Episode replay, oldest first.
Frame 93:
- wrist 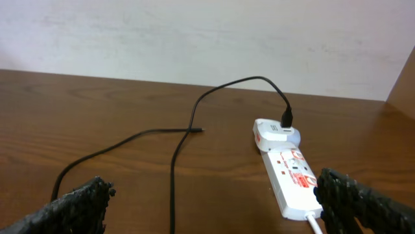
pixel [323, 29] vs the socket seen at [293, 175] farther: pixel [323, 29]
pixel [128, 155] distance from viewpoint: 13.6 inches
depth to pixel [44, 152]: 13.2 inches
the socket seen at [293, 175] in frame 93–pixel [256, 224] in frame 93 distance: 3.4 inches
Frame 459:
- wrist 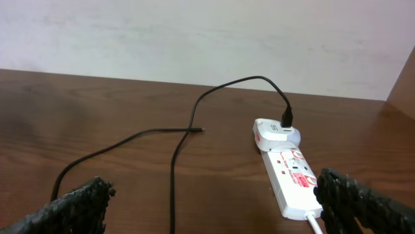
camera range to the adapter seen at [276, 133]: 13.2 inches
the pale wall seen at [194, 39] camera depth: 21.7 inches
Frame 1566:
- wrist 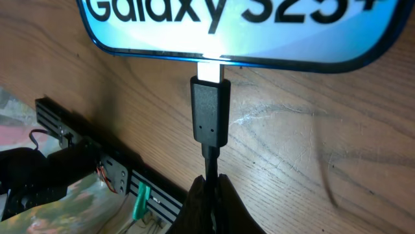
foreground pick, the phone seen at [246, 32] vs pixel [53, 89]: the phone seen at [246, 32]
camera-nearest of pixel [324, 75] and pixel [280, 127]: pixel [324, 75]
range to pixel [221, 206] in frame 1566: 2.7 inches
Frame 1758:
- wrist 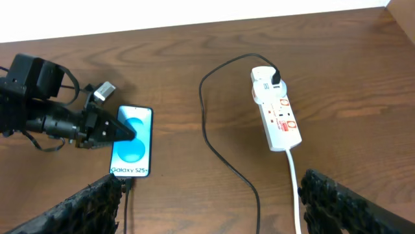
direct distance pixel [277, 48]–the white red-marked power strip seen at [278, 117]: 8.9 inches
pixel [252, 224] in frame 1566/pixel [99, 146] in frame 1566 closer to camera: pixel [252, 224] in frame 1566
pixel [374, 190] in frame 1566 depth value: 7.8 inches
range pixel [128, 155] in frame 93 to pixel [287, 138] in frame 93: 10.2 inches
